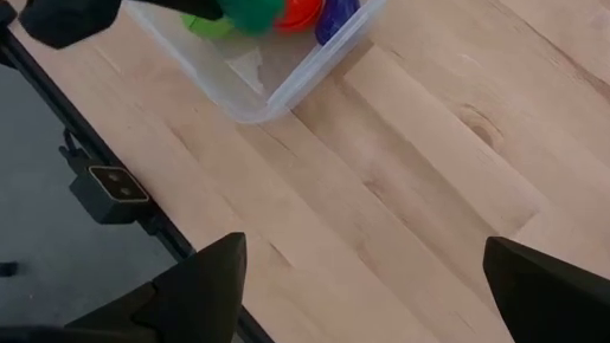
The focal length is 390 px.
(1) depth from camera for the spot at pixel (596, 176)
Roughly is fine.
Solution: Roughly 11 inches
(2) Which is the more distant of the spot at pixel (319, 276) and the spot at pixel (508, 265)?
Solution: The spot at pixel (319, 276)
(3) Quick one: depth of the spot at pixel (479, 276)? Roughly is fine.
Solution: Roughly 11 inches
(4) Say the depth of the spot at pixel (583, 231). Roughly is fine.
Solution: Roughly 11 inches
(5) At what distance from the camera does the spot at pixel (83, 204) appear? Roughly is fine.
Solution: Roughly 13 inches
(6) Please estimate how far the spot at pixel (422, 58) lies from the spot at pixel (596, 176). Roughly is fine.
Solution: Roughly 6 inches
